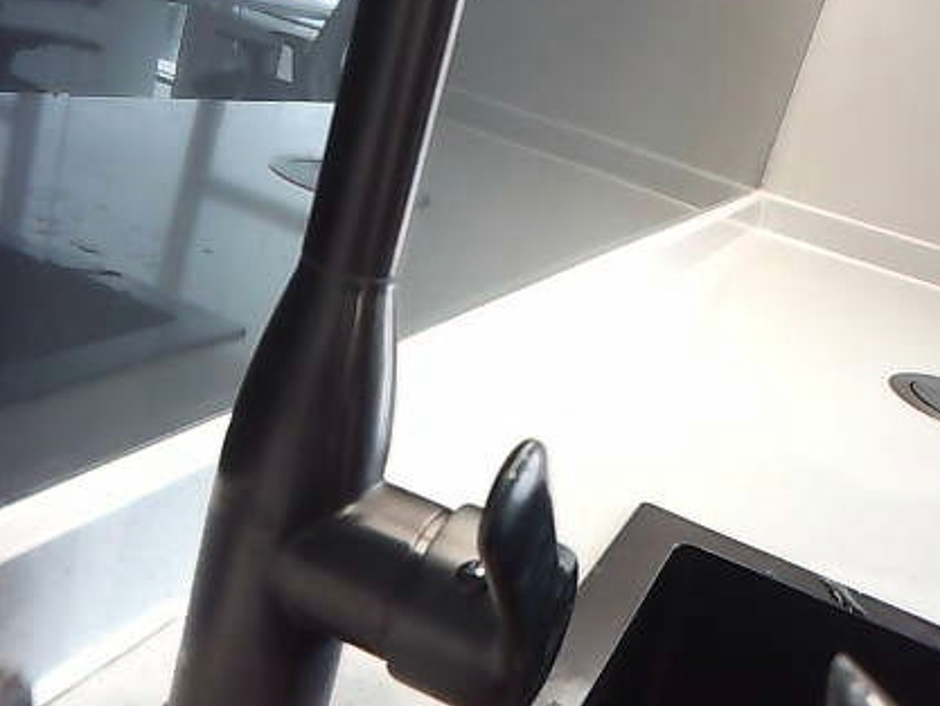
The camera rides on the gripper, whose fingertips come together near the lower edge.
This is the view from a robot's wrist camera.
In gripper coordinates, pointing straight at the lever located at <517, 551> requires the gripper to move down.
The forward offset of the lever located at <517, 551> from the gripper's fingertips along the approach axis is 3 in.
